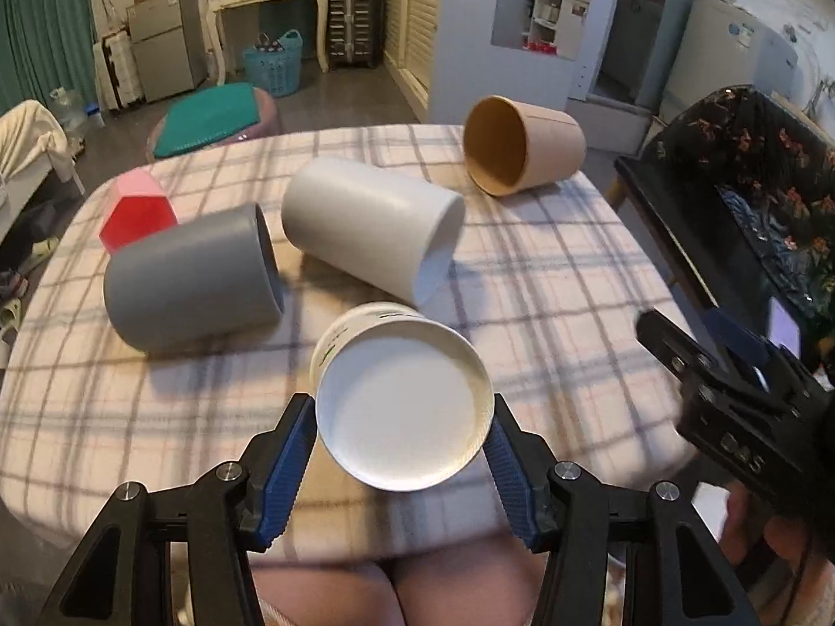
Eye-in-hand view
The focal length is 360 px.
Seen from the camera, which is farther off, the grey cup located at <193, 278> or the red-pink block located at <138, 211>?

the red-pink block

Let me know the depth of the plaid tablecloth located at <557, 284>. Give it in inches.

~9.6 in

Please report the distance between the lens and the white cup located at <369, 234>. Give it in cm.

~18.7 cm

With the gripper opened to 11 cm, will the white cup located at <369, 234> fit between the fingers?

yes

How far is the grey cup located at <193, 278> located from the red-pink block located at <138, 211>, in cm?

~11.2 cm

